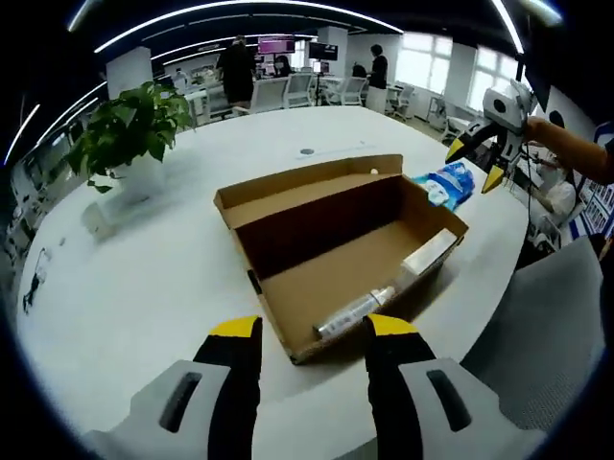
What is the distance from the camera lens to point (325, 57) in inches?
109.35

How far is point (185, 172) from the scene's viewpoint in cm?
48.3

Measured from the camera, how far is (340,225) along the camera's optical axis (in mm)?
312

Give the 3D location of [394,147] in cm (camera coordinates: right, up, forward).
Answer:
(28.7, 28.6, 64.1)

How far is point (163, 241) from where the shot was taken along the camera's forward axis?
30.7 centimetres

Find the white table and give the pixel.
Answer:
(134, 287)

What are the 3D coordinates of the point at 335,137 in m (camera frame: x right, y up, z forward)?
(0.075, 0.315, 0.660)

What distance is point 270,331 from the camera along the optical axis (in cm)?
22.3

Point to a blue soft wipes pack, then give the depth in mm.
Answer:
[450, 182], 421 mm

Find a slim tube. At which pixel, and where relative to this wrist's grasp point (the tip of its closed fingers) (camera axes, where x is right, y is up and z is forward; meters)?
[353,310], offset (0.048, -0.045, 0.093)

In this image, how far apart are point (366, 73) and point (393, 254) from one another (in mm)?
3504

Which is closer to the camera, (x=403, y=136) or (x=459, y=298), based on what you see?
(x=459, y=298)

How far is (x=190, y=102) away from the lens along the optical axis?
2.130m

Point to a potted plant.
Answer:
(130, 121)

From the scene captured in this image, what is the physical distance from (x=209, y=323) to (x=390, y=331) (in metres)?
0.231

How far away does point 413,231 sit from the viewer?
1.111 feet

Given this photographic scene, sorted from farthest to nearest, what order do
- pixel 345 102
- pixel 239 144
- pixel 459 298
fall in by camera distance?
pixel 345 102 > pixel 239 144 > pixel 459 298

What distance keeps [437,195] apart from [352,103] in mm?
3189

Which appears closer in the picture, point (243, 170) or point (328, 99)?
point (243, 170)

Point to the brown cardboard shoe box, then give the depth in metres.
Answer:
[326, 273], 0.283 metres

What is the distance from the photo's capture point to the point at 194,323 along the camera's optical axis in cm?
21.5

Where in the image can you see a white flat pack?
[429,252]

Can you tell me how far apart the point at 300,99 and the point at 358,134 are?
7.657 feet
